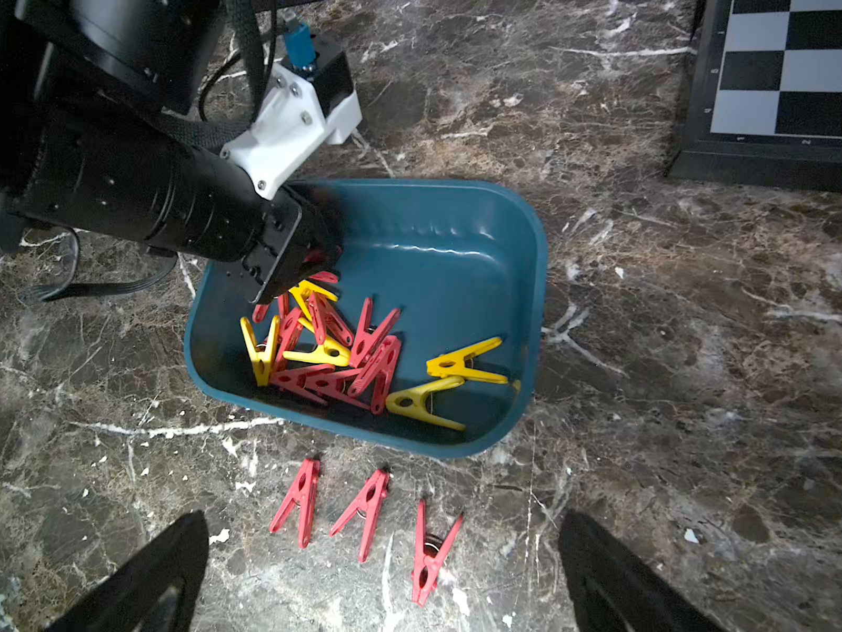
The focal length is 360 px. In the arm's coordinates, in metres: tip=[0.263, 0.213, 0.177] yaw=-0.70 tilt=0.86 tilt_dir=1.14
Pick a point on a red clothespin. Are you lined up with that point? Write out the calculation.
Red clothespin: pixel (367, 503)
Going straight down, the gripper lands at: (454, 492)
Gap right in the picture ≈ -0.059 m
Gap up in the picture ≈ -0.008 m
Picture right, in the arm's axes = (cos(yaw), sin(yaw)) = (cos(-0.70), sin(-0.70)) = (0.765, -0.644)
Picture up, in the arm's axes = (-sin(yaw), cos(yaw)) = (0.644, 0.765)
Move = gap right · picture right + gap up · picture up = -0.059 · (0.765, -0.644) + (-0.008) · (0.644, 0.765) = (-0.050, 0.032) m
New position = tip + move = (0.263, 0.213) + (-0.050, 0.032) = (0.213, 0.245) m
Length of the move = √((-0.050)² + 0.032²) = 0.059 m
Lined up (within 0.02 m)? 0.059 ≥ 0.02, so no
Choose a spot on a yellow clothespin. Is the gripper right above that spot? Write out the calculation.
Yellow clothespin: pixel (405, 402)
Going straight down, the gripper lands at: (454, 492)
Gap right in the picture ≈ -0.030 m
Gap up in the picture ≈ 0.056 m
Picture right, in the arm's axes = (cos(yaw), sin(yaw)) = (cos(-0.70), sin(-0.70)) = (0.765, -0.644)
Picture up, in the arm's axes = (-sin(yaw), cos(yaw)) = (0.644, 0.765)
Move = gap right · picture right + gap up · picture up = -0.030 · (0.765, -0.644) + 0.056 · (0.644, 0.765) = (0.013, 0.062) m
New position = tip + move = (0.263, 0.213) + (0.013, 0.062) = (0.276, 0.275) m
Length of the move = √(0.013² + 0.062²) = 0.063 m
Lined up (within 0.02 m)? 0.063 ≥ 0.02, so no
